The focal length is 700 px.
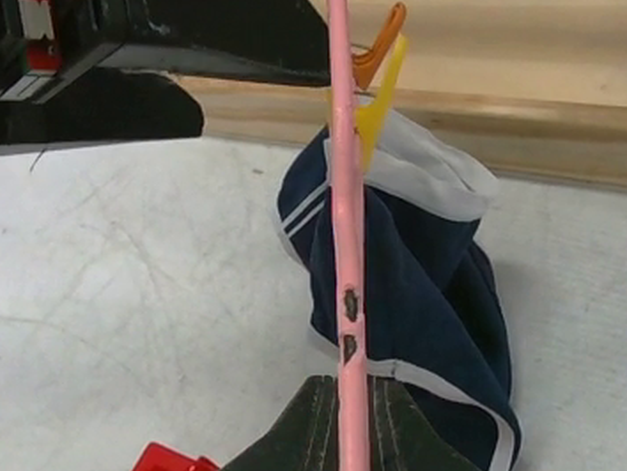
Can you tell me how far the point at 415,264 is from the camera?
0.845 feet

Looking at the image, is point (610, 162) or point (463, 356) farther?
point (610, 162)

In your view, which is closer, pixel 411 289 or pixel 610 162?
pixel 411 289

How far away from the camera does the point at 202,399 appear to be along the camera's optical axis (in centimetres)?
41.5

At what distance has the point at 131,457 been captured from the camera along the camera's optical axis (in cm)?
40.8

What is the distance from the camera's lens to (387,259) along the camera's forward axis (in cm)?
24.9

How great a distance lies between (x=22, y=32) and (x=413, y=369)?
16.8 centimetres

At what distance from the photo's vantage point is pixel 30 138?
0.245 metres

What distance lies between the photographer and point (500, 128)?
0.405 meters

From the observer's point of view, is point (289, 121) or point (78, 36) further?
point (289, 121)

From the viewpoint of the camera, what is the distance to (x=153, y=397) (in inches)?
16.95

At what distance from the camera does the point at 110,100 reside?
263mm

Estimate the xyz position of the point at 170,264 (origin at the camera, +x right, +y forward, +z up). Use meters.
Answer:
(-0.100, 0.499, -0.021)

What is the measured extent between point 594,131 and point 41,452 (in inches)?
14.93

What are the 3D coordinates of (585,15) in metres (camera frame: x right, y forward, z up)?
(0.192, 0.494, 0.155)

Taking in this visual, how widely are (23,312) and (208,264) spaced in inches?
6.04

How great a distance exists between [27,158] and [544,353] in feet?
1.657

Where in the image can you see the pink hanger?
(344,140)
